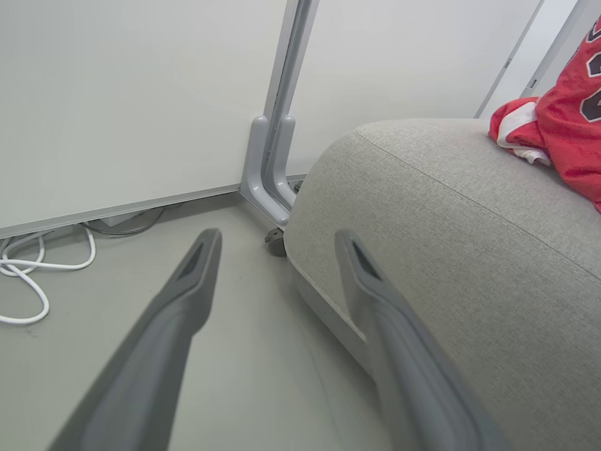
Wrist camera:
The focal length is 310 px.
<question>I need to know which of the seat @ (x=484, y=262) and point (x=246, y=64) is farther from the camera.</question>
<answer>point (x=246, y=64)</answer>
<question>Point (x=141, y=394) vs point (x=384, y=145): is the first one nearer the camera?</question>
<answer>yes</answer>
<question>What is the depth value of point (x=102, y=93)?</question>
<answer>approx. 416 mm</answer>
